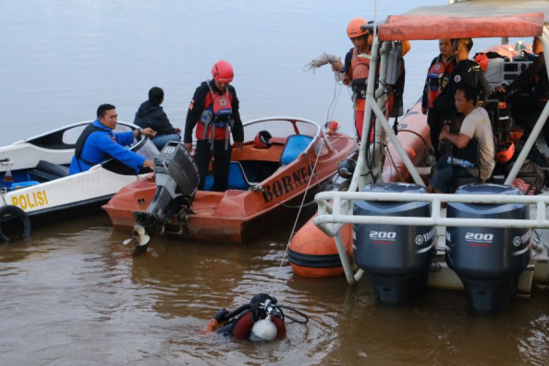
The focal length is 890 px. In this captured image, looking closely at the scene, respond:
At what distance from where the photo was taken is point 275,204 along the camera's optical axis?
29.3 ft

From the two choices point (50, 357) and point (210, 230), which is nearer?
point (50, 357)

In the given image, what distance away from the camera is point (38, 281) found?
25.1 ft

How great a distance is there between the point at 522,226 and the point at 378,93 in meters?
2.25

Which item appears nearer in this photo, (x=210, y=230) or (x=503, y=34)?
(x=503, y=34)

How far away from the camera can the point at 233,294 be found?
292 inches

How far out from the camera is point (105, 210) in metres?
9.03

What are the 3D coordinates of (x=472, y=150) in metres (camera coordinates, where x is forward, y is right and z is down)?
(7.16, 1.60, -0.27)

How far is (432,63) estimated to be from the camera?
822cm

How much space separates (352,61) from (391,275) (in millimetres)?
3273

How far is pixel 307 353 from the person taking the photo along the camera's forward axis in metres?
6.15

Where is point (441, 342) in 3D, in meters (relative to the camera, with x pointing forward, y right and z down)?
(6.27, 1.18, 1.13)

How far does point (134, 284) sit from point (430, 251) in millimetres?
2623

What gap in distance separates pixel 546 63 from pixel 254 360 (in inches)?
122

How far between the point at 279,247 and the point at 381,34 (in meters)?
2.75

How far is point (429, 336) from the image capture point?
6.37m

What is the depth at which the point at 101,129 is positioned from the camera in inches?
369

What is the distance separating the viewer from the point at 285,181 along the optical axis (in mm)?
9078

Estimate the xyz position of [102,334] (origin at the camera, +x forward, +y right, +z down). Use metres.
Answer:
(6.51, -1.25, 1.10)

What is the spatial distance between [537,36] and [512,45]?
7319mm

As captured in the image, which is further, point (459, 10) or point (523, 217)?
point (459, 10)
